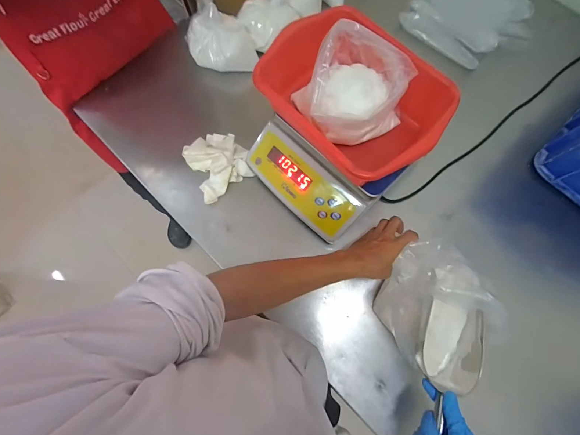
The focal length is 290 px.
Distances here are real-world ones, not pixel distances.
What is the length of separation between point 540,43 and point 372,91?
58.7cm

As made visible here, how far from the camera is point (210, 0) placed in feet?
2.026

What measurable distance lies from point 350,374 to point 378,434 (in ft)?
0.354

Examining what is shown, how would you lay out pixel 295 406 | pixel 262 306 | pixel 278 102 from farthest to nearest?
pixel 278 102, pixel 262 306, pixel 295 406

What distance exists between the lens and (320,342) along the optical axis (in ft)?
1.784

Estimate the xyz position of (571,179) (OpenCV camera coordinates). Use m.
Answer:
(0.560, -0.076, 0.578)

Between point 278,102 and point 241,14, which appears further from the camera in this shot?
point 241,14

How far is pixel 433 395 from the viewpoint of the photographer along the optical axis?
1.402ft

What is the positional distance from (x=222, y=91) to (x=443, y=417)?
776 millimetres

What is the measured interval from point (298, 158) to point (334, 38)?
20.4 cm

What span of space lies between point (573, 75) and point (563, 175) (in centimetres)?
29.0

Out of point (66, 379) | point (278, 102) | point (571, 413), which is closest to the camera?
point (66, 379)

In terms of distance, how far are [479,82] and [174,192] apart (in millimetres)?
772

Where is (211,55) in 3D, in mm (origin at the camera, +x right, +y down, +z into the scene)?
(-182, -372, 665)

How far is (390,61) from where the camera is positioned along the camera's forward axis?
442 millimetres

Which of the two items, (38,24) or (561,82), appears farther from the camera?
(561,82)

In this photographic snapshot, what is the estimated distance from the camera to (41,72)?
630mm

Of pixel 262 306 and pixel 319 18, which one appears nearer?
pixel 262 306

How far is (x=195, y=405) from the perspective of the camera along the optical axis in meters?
0.186

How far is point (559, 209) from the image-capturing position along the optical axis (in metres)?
0.632

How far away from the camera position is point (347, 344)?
53.4 centimetres

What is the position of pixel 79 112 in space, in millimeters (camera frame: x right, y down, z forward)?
(-515, -258, 706)

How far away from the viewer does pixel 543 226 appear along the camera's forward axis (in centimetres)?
66.0
